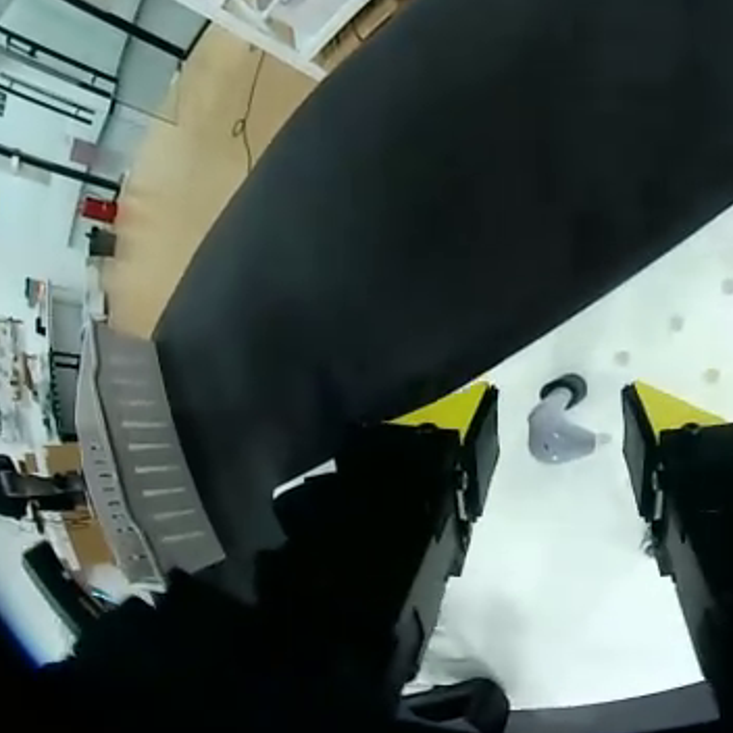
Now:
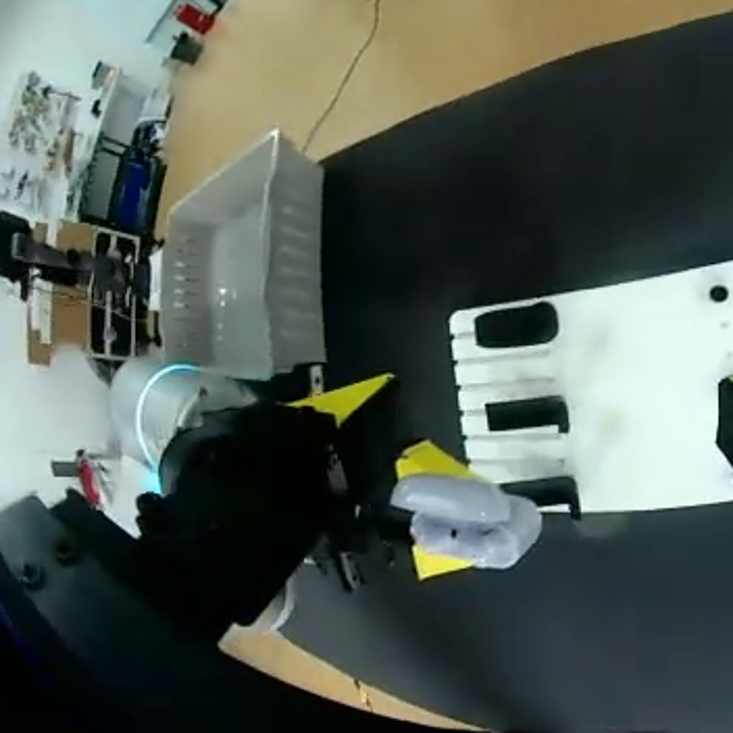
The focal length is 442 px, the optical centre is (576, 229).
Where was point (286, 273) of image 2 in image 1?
[144, 473]
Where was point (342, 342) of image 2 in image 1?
[227, 537]
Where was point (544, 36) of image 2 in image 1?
hidden
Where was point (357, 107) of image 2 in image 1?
hidden
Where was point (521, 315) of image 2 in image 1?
[306, 498]
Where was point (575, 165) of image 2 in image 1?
[322, 249]
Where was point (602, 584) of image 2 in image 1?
out of view
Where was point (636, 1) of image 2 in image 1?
hidden
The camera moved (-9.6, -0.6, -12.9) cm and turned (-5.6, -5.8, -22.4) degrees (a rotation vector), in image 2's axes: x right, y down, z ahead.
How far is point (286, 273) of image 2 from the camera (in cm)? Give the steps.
Same point in image 1: (144, 473)
Lens distortion: too large to triangulate
Depth by eye ~ 35.0 cm
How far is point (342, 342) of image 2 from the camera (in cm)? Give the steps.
Same point in image 1: (227, 537)
Lens distortion: too large to triangulate
Depth by eye ~ 37.2 cm
